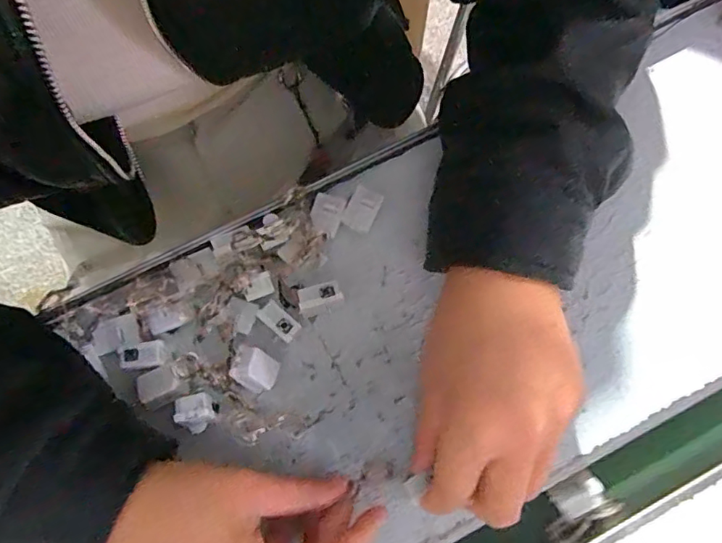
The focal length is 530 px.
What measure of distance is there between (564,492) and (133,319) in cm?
27.6

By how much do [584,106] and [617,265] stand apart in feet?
0.387

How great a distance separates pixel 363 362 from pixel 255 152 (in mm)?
207

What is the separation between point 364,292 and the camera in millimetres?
324

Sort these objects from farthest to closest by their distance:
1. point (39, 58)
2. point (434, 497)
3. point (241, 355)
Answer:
1. point (241, 355)
2. point (434, 497)
3. point (39, 58)

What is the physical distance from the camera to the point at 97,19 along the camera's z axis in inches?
9.74

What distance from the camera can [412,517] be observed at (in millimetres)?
296

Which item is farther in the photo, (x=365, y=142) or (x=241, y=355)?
(x=365, y=142)

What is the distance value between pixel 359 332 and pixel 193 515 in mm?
134

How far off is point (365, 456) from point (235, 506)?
0.085 metres

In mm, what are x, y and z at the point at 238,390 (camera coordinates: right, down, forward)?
(-71, 69, 305)

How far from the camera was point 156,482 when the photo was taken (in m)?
0.234

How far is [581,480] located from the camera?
1.021ft

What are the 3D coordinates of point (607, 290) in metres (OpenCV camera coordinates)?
(0.154, 0.012, 0.327)

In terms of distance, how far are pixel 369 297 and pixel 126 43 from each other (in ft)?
0.621

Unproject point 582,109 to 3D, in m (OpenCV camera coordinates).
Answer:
(0.108, -0.079, 0.256)

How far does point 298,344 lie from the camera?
0.316 meters

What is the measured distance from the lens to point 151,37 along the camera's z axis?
0.877 ft

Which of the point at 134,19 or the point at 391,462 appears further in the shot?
the point at 391,462

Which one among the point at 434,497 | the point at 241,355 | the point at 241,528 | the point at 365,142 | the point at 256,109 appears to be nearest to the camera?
the point at 241,528

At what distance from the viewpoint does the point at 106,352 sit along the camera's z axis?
31.0 centimetres

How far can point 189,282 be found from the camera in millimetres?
316
